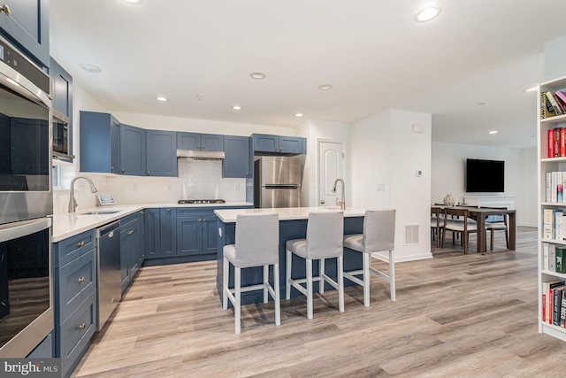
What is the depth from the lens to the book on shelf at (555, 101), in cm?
201.4
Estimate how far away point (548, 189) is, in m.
2.049
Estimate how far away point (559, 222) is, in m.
1.970
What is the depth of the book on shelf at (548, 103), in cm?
205.6
